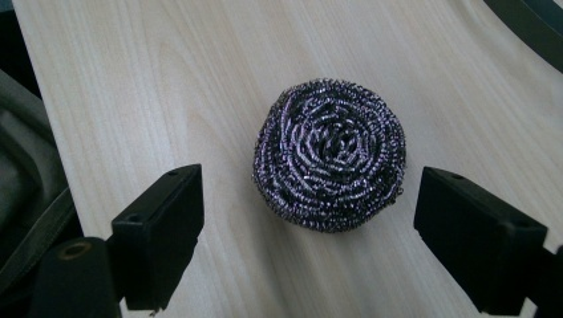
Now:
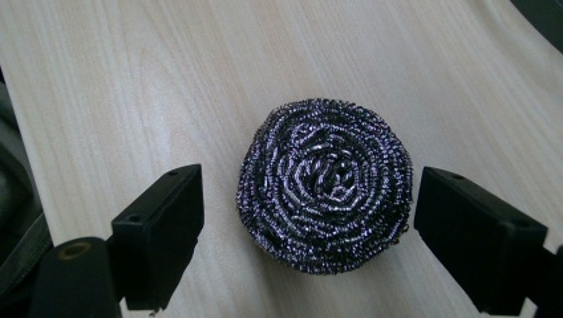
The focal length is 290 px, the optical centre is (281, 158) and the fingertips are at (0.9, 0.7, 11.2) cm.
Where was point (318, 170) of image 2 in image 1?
[326, 137]
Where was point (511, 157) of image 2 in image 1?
[490, 136]
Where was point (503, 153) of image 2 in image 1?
[484, 132]
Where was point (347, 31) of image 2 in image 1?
[345, 27]
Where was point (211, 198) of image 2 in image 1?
[226, 174]
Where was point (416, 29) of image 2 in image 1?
[405, 26]
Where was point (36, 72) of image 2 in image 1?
[63, 62]
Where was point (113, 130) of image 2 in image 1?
[135, 114]
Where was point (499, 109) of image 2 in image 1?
[479, 95]
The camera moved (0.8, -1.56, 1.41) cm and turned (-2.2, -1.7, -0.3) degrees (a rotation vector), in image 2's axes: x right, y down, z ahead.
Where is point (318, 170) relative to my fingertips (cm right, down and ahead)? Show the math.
Same point in image 1: (326, 137)
Lens distortion: small
Corrected for the turn = (326, 137) rotated by (2.2, 1.7, 0.3) degrees = (335, 126)
Parallax in y = 126 − 170 = -44 px
Pixels from centre = 126 − 158 = -32 px
Depth = (focal length × move down − pixels from centre × move ahead) / parallax = (290 × (-1.56) − (-32) × 1.41) / (-44) = (-452.4 − (-45.12)) / (-44) = -407.28 / (-44) = 9.3 cm
Right of the camera = (x − centre x) × depth / focal length = (318 − 281) × 9.3 / 290 = 1.2 cm
Down from the camera = (y − centre y) × depth / focal length = (170 − 158) × 9.3 / 290 = 0.4 cm
Offset = (right, down, depth) − fingertips = (1.2, 0.4, 9.3) − (0.9, 0.7, 11.2) = (0.3, -0.3, -1.9) cm
Is that point where the fingertips would close? yes
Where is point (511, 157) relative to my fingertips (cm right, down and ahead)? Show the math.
Same point in image 1: (490, 136)
Lens distortion: small
Corrected for the turn = (490, 136) rotated by (2.2, 1.7, 0.3) degrees = (504, 125)
Parallax in y = 125 − 157 = -32 px
Pixels from centre = 125 − 158 = -33 px
Depth = (focal length × move down − pixels from centre × move ahead) / parallax = (290 × (-1.56) − (-33) × 1.41) / (-32) = (-452.4 − (-46.53)) / (-32) = -405.87 / (-32) = 12.7 cm
Right of the camera = (x − centre x) × depth / focal length = (511 − 281) × 12.7 / 290 = 10.1 cm
Down from the camera = (y − centre y) × depth / focal length = (157 − 158) × 12.7 / 290 = 0.0 cm
Offset = (right, down, depth) − fingertips = (10.1, 0.0, 12.7) − (0.9, 0.7, 11.2) = (9.2, -0.7, 1.5) cm
Is that point where the fingertips would close? no
